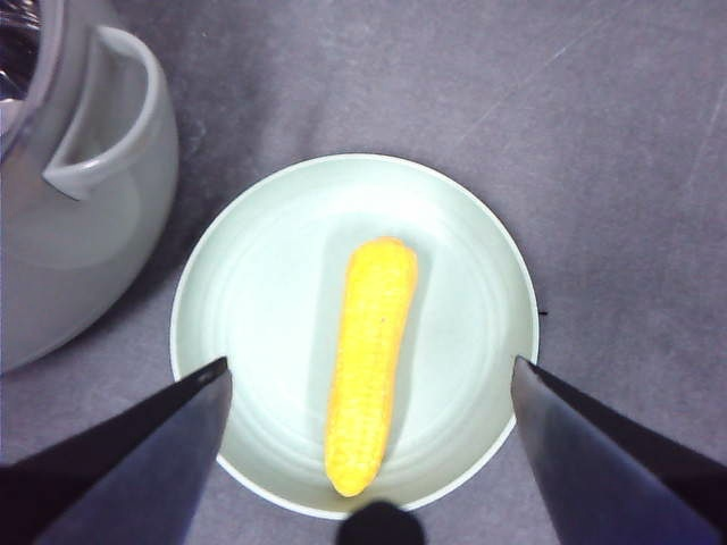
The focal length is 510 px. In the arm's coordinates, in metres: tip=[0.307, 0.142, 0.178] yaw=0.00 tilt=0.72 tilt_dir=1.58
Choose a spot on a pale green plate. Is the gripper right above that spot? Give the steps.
Pale green plate: at (250, 273)
Going straight down, the gripper lands at: (372, 410)
Error right in the picture ≈ -0.074 m
Error up in the picture ≈ 0.083 m
Picture right, in the arm's axes = (cos(yaw), sin(yaw)) = (cos(0.00), sin(0.00)) = (1.000, 0.000)
Picture up, in the arm's axes = (-sin(yaw), cos(yaw)) = (0.000, 1.000)
Move = error right × picture right + error up × picture up = -0.074 × (1.000, 0.000) + 0.083 × (0.000, 1.000) = (-0.074, 0.083) m
Goal = tip + move = (0.307, 0.142) + (-0.074, 0.083) = (0.233, 0.225) m
Length of the move = √((-0.074)² + 0.083²) = 0.111 m
Lined up (within 0.02 m)? 0.111 ≥ 0.02, so no
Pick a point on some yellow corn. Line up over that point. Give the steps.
Yellow corn: at (370, 358)
Going straight down, the gripper lands at: (372, 410)
Error right in the picture ≈ -0.001 m
Error up in the picture ≈ 0.026 m
Picture right, in the arm's axes = (cos(yaw), sin(yaw)) = (cos(0.00), sin(0.00)) = (1.000, 0.000)
Picture up, in the arm's axes = (-sin(yaw), cos(yaw)) = (0.000, 1.000)
Move = error right × picture right + error up × picture up = -0.001 × (1.000, 0.000) + 0.026 × (0.000, 1.000) = (-0.001, 0.026) m
Goal = tip + move = (0.307, 0.142) + (-0.001, 0.026) = (0.306, 0.168) m
Length of the move = √((-0.001)² + 0.026²) = 0.026 m
Lined up already (within 0.02 m)? 0.026 ≥ 0.02, so no
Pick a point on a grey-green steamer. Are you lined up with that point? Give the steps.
Grey-green steamer: at (80, 193)
Going straight down, the gripper lands at: (372, 410)
Error right in the picture ≈ -0.124 m
Error up in the picture ≈ 0.083 m
Picture right, in the arm's axes = (cos(yaw), sin(yaw)) = (cos(0.00), sin(0.00)) = (1.000, 0.000)
Picture up, in the arm's axes = (-sin(yaw), cos(yaw)) = (0.000, 1.000)
Move = error right × picture right + error up × picture up = -0.124 × (1.000, 0.000) + 0.083 × (0.000, 1.000) = (-0.124, 0.083) m
Goal = tip + move = (0.307, 0.142) + (-0.124, 0.083) = (0.183, 0.225) m
Length of the move = √((-0.124)² + 0.083²) = 0.149 m
Lined up (within 0.02 m)? 0.149 ≥ 0.02, so no
